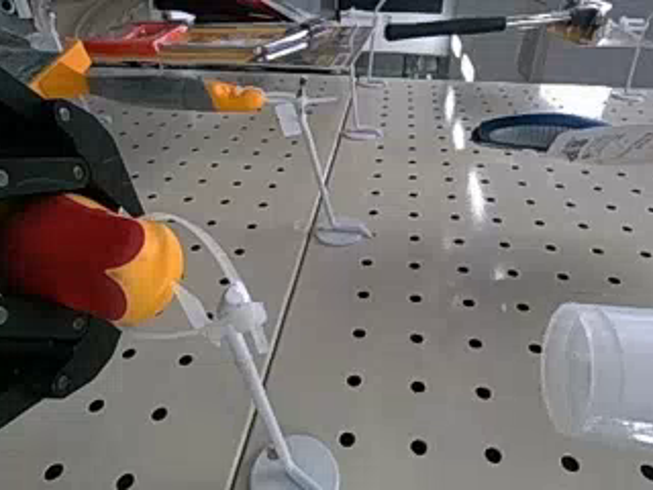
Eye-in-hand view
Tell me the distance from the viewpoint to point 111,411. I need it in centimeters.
19.2 centimeters

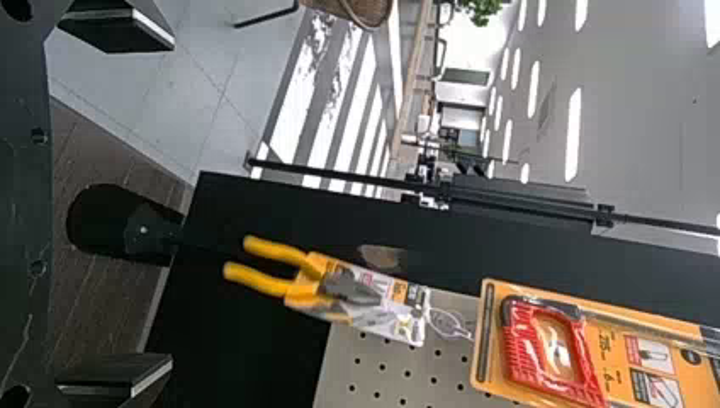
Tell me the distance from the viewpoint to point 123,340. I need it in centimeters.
46.6 centimeters

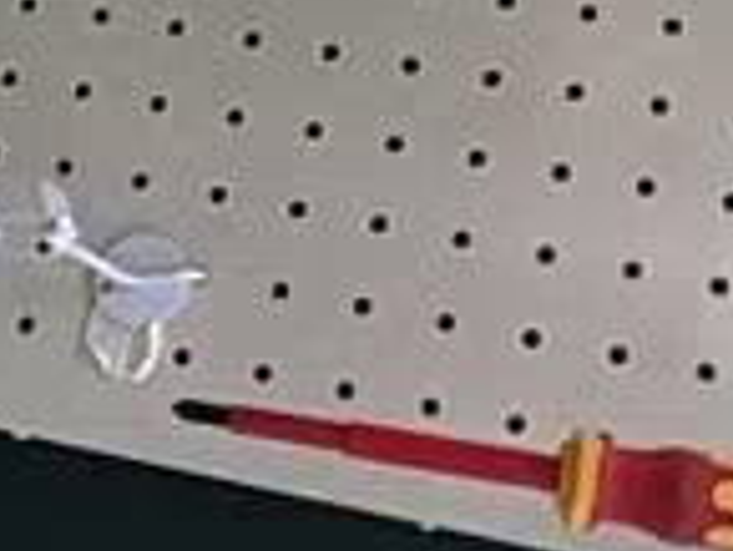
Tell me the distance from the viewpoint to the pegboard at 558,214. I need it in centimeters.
37.7 centimeters

